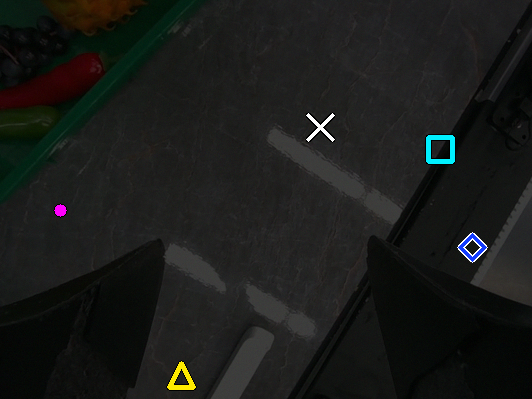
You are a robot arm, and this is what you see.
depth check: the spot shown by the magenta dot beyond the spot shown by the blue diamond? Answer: no
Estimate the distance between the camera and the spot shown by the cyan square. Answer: 17.6 inches
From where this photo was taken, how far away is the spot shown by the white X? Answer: 16.6 inches
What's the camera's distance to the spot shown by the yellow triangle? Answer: 16.1 inches
